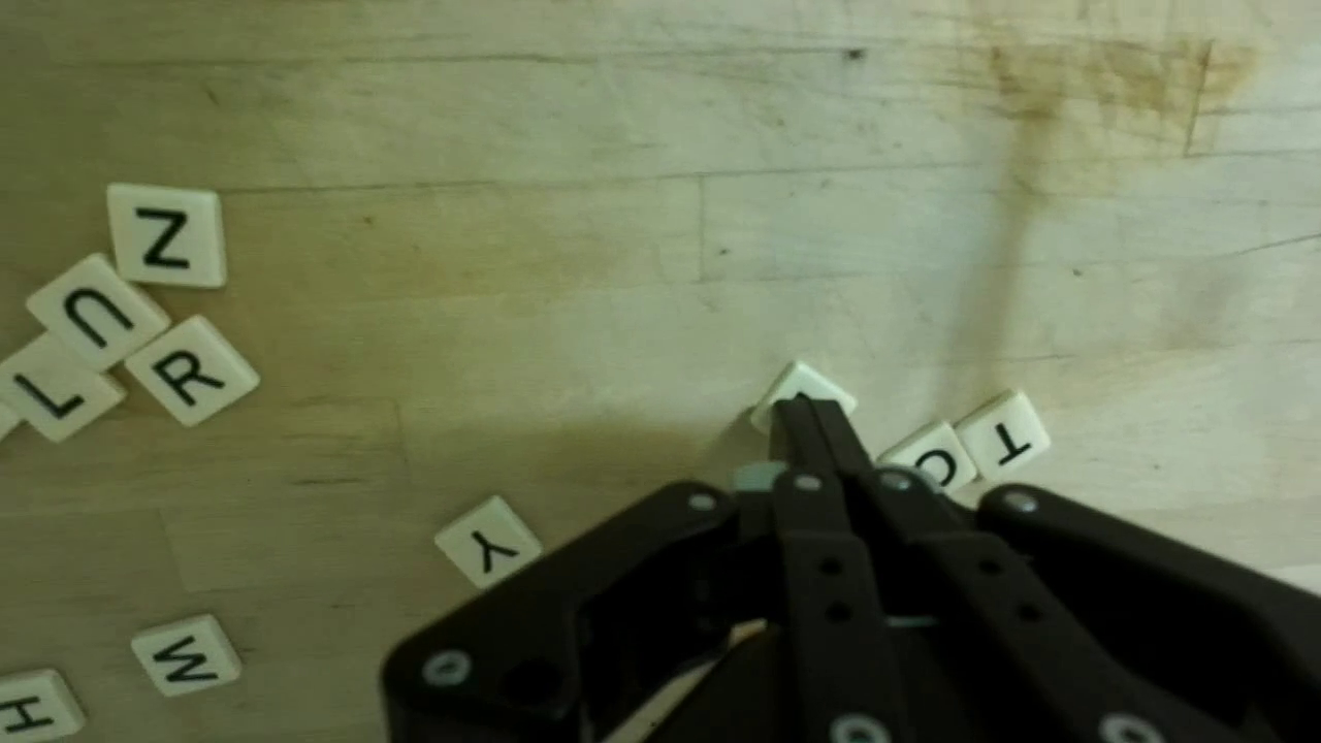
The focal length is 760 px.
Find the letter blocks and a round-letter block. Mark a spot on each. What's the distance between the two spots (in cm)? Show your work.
Letter blocks: at (487, 526), depth ≈ 18.0 cm
Round-letter block: at (929, 450), depth ≈ 18.7 cm
Offset in the image plane ≈ 10.9 cm
Depth offset = 18.7 - 18.0 = 0.7 cm
Total distance = sqrt(offset in the image plane^2 + depth offset^2) = sqrt(10.9^2 + 0.7^2) = 10.9 cm
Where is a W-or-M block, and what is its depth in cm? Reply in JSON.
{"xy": [188, 654], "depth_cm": 18.2}
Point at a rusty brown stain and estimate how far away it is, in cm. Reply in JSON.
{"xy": [1094, 87], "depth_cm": 16.0}
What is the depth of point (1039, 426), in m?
0.187
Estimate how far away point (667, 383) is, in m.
0.175
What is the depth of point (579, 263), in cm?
16.2
